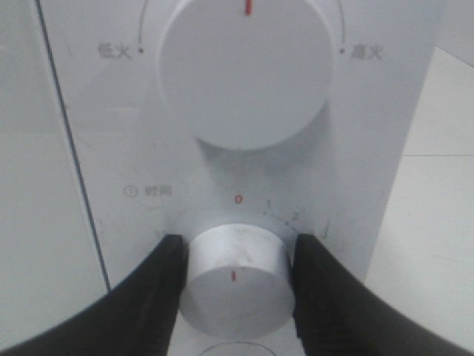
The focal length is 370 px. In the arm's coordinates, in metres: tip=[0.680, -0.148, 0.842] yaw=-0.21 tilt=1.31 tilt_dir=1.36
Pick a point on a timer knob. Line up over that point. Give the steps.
Timer knob: pixel (235, 285)
Spot straight below the gripper: (237, 260)
Gap right in the picture ≈ 0.000 m
Gap up in the picture ≈ -0.012 m
Picture right, in the arm's axes = (cos(yaw), sin(yaw)) = (cos(-0.21), sin(-0.21)) = (0.978, -0.208)
Picture up, in the arm's axes = (-sin(yaw), cos(yaw)) = (0.208, 0.978)
Move = gap right × picture right + gap up × picture up = 0.000 × (0.978, -0.208) + (-0.012) × (0.208, 0.978) = (-0.002, -0.012) m
Goal = tip + move = (0.680, -0.148) + (-0.002, -0.012) = (0.678, -0.160) m
Length of the move = √((-0.002)² + (-0.012)²) = 0.012 m
Already lined up (within 0.02 m)? 0.012 < 0.02, so yes
